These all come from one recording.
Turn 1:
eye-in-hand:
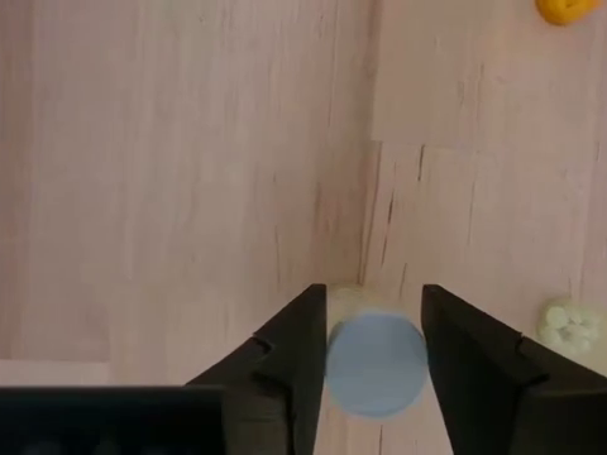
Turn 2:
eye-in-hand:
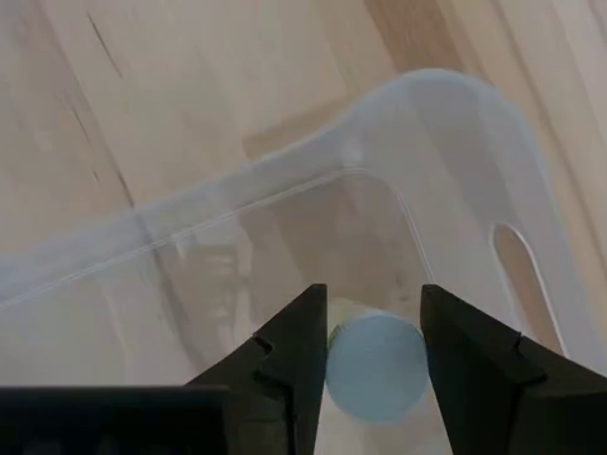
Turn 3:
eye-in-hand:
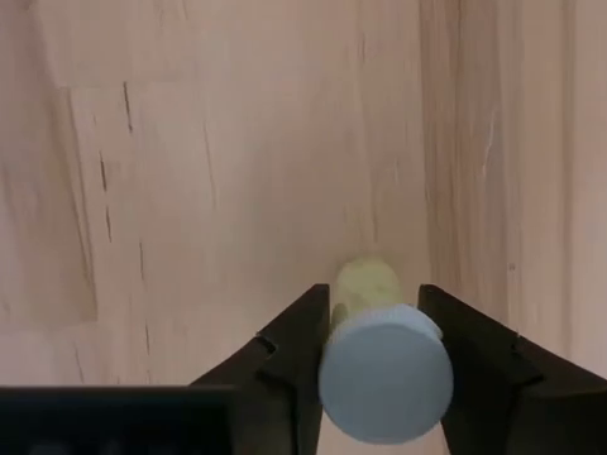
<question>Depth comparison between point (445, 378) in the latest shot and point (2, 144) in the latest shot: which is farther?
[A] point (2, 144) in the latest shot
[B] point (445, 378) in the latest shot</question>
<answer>[A]</answer>
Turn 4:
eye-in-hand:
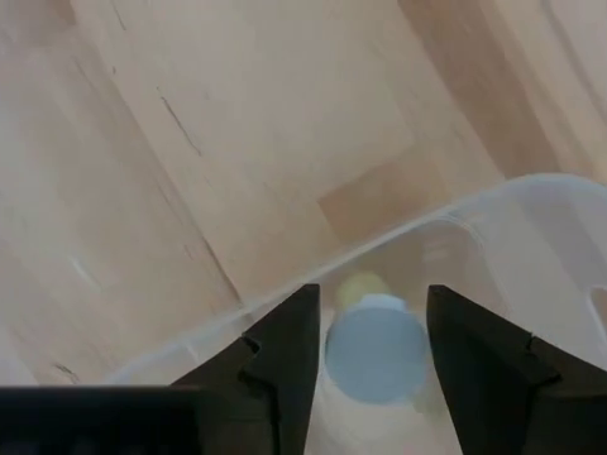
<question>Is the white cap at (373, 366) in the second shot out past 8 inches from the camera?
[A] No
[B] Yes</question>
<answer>[A]</answer>
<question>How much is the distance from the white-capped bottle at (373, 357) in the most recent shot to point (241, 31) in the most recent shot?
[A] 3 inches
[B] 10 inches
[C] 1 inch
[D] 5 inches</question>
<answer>[D]</answer>
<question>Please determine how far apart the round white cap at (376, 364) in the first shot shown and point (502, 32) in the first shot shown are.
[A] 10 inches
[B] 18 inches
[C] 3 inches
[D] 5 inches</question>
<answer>[D]</answer>
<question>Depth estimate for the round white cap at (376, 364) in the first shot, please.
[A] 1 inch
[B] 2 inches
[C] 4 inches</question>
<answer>[C]</answer>
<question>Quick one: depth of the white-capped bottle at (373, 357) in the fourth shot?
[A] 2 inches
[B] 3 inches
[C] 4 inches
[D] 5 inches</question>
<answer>[C]</answer>
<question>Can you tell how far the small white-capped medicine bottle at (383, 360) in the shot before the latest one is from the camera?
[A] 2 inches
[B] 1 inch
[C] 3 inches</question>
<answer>[C]</answer>
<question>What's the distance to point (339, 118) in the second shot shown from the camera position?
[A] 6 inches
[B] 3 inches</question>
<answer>[A]</answer>
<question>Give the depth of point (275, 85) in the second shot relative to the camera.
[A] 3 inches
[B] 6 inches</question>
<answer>[B]</answer>
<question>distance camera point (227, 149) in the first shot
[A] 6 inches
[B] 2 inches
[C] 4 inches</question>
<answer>[A]</answer>
